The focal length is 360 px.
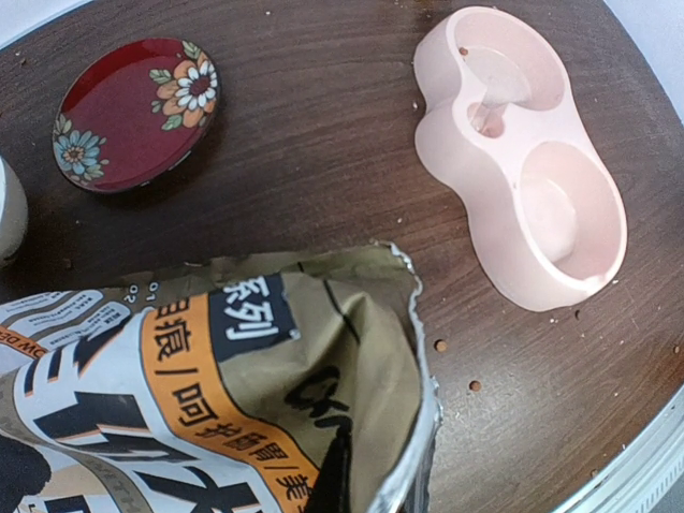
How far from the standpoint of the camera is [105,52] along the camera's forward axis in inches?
10.90

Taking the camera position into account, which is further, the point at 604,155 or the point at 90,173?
the point at 604,155

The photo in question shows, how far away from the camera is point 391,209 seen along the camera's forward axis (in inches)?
11.08

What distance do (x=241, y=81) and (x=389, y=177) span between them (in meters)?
0.157

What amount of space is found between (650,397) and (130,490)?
18.90 inches

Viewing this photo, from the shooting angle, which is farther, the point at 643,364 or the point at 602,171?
the point at 643,364

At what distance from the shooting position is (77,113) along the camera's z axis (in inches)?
9.81

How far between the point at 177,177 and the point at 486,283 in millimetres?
265

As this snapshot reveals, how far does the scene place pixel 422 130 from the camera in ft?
0.938

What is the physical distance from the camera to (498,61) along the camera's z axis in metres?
0.321

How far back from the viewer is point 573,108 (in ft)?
0.899

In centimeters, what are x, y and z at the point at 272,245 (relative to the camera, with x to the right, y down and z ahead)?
(-5.2, -0.8, 26.4)

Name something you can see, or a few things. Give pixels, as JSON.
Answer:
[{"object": "bag", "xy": [214, 407]}]

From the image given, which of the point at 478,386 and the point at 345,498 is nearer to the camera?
the point at 345,498

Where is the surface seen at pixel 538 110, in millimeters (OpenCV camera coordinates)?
(177, -135, 277)

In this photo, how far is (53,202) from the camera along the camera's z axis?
0.800 feet

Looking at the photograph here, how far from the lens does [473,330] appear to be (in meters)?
0.272

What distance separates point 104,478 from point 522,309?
12.27 inches
